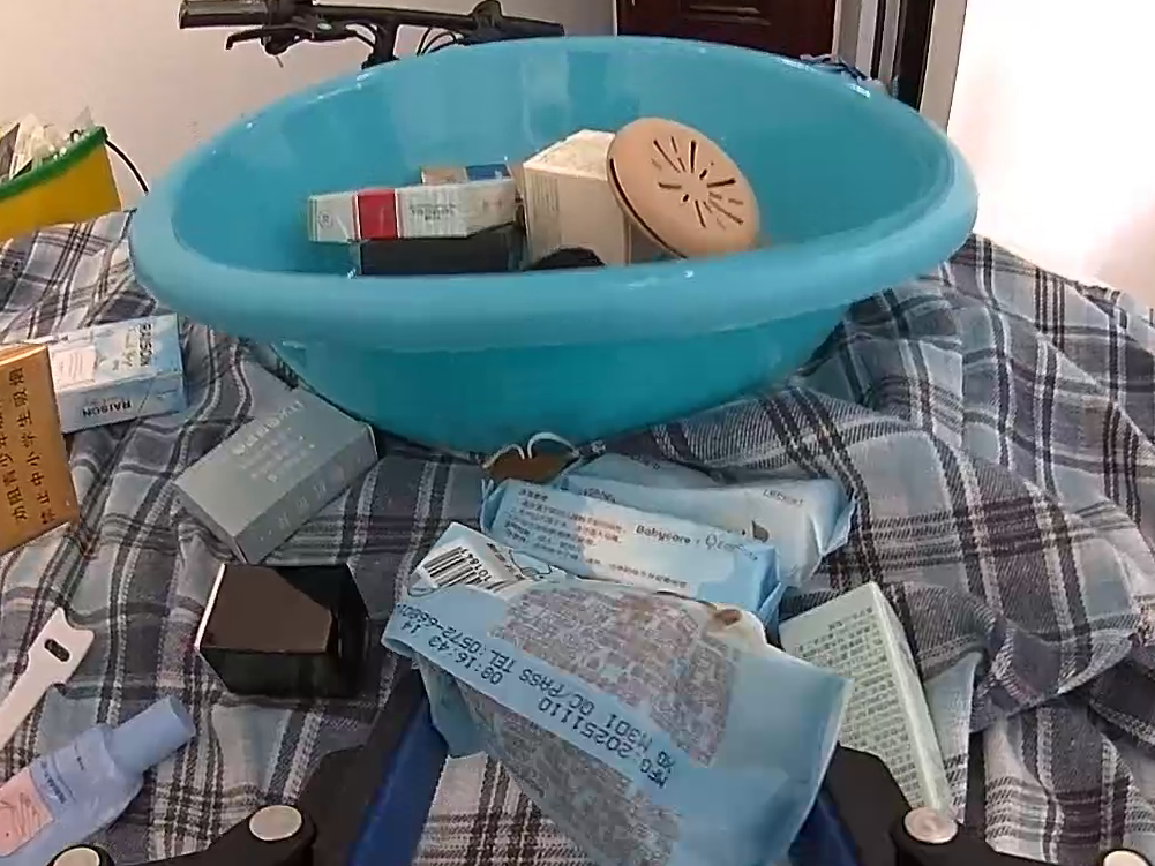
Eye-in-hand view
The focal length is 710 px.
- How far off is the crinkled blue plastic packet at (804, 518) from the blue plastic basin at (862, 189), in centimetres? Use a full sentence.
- Going straight from the blue plastic basin at (862, 189) to the crinkled blue plastic packet at (804, 518) covers 18.6 centimetres.
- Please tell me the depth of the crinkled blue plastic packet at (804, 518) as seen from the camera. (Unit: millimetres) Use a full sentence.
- In camera coordinates, the crinkled blue plastic packet at (804, 518) has a depth of 180 millimetres.
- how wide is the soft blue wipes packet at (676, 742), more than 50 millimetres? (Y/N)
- N
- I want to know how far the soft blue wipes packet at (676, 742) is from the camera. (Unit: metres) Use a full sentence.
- Seen from the camera, the soft blue wipes packet at (676, 742) lies at a depth of 0.088 metres.
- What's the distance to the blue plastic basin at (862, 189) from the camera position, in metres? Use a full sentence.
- In this image, the depth of the blue plastic basin at (862, 189) is roughly 0.278 metres.
